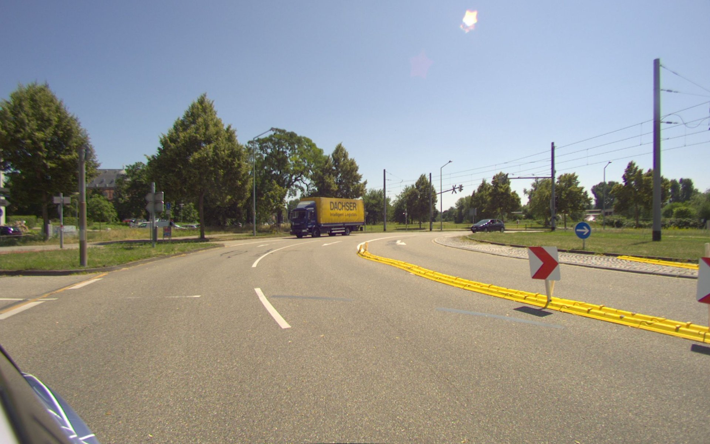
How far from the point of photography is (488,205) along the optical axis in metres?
67.0

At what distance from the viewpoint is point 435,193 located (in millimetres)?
65379

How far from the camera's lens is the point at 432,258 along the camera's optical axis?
38.4ft

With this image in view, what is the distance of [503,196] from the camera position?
61288 mm

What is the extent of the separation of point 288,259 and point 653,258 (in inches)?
407

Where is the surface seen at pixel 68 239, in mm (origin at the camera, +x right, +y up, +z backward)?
(-21753, -1375, -28573)

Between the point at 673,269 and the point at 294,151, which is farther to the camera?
the point at 294,151

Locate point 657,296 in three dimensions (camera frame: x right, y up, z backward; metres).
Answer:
(4.78, -1.14, -5.72)

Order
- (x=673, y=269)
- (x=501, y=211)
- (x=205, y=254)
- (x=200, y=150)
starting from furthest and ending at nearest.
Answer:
1. (x=501, y=211)
2. (x=200, y=150)
3. (x=205, y=254)
4. (x=673, y=269)

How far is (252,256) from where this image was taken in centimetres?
1411

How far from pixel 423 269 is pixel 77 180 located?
3175 cm

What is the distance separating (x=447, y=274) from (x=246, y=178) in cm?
2754

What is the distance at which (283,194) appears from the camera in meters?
40.5

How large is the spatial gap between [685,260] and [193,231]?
39.3m

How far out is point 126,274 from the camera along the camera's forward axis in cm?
997

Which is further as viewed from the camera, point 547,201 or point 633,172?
point 547,201

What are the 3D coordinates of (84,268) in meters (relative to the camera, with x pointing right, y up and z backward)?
(-7.61, -1.32, -10.60)

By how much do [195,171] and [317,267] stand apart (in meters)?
22.5

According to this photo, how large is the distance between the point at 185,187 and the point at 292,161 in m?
25.5

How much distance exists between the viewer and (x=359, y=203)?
3781 cm

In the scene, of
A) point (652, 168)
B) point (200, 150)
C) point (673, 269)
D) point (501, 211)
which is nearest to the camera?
point (673, 269)

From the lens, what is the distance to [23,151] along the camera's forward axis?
26.9 meters

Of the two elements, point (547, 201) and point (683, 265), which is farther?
point (547, 201)
